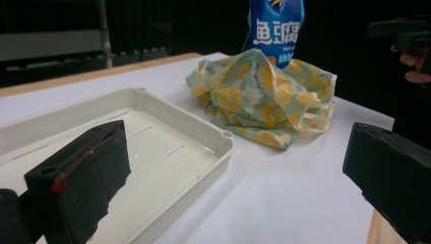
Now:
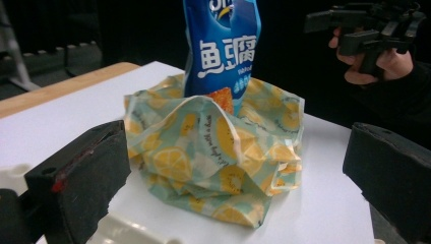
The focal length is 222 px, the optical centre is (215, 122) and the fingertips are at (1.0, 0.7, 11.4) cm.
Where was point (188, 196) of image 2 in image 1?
[237, 126]
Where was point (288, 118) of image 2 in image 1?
[322, 92]
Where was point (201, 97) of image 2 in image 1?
[254, 50]
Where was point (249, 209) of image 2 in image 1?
[279, 134]
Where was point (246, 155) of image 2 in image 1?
[280, 89]
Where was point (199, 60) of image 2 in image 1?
[255, 32]
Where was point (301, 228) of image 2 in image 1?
[319, 159]
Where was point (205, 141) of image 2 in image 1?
[253, 78]
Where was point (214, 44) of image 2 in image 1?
[267, 23]
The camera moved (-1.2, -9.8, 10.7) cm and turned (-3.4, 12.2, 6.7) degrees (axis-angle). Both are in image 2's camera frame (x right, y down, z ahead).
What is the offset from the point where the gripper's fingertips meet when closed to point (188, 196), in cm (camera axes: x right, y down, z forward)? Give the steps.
Match in image 1: (237, 126)
Lens distortion: small
Corrected for the turn = (237, 126) rotated by (3.4, -12.2, -6.7) degrees = (189, 113)
Shift in y = 113 - 196 = -83 px
Pixels from centre = 113 - 122 = -9 px
Depth = (focal length * move down - pixels from centre * move ahead) / shift = (222 * (-9.8) - (-9) * 10.7) / (-83) = (-2175.6 - (-96.3)) / (-83) = -2079.3 / (-83) = 25.1 cm
Right of the camera = (x - centre x) * depth / focal length = (188 - 215) * 25.1 / 222 = -3.1 cm
Down from the camera = (y - centre y) * depth / focal length = (196 - 122) * 25.1 / 222 = 8.4 cm
Offset = (right, down, depth) - fingertips = (-3.1, 8.4, 25.1) - (1.0, 0.7, 11.4) = (-4.1, 7.7, 13.7) cm
Would the fingertips close on that exact spot? no
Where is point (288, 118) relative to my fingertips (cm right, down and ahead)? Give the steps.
Match in image 1: (322, 92)
Lens distortion: small
Corrected for the turn = (322, 92) rotated by (3.4, -12.2, -6.7) degrees = (265, 72)
Shift in y = 72 - 118 = -46 px
Pixels from centre = 72 - 122 = -50 px
Depth = (focal length * move down - pixels from centre * move ahead) / shift = (222 * (-9.8) - (-50) * 10.7) / (-46) = (-2175.6 - (-535)) / (-46) = -1640.6 / (-46) = 35.7 cm
Right of the camera = (x - centre x) * depth / focal length = (288 - 215) * 35.7 / 222 = 11.7 cm
Down from the camera = (y - centre y) * depth / focal length = (118 - 122) * 35.7 / 222 = -0.6 cm
Offset = (right, down, depth) - fingertips = (11.7, -0.6, 35.7) - (1.0, 0.7, 11.4) = (10.7, -1.3, 24.3) cm
Would the fingertips close on that exact spot? no
